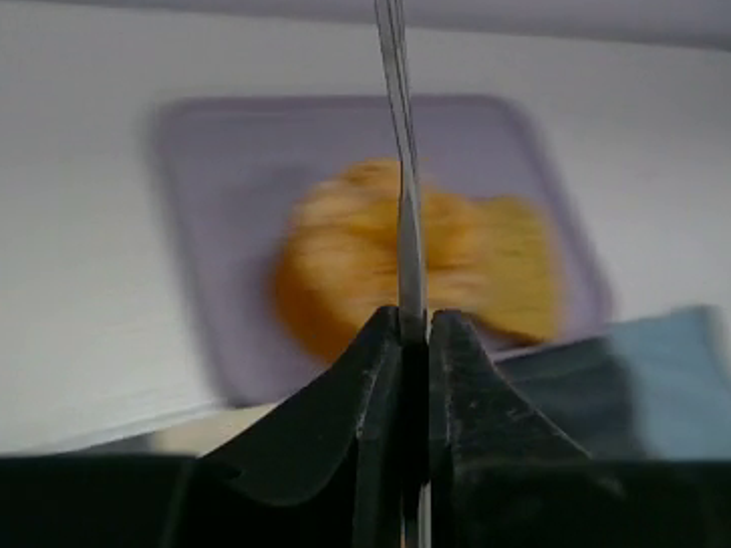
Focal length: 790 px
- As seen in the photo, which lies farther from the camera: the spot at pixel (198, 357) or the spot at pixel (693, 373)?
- The spot at pixel (693, 373).
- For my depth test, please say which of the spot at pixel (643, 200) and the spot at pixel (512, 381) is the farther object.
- The spot at pixel (643, 200).
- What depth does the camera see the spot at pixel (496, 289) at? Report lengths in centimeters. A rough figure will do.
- Approx. 51 cm.
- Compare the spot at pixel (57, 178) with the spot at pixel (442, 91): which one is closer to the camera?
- The spot at pixel (57, 178).
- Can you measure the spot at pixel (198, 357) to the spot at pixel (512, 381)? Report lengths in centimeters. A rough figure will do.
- Approx. 20 cm.
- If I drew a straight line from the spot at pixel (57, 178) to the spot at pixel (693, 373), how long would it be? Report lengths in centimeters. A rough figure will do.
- Approx. 46 cm.
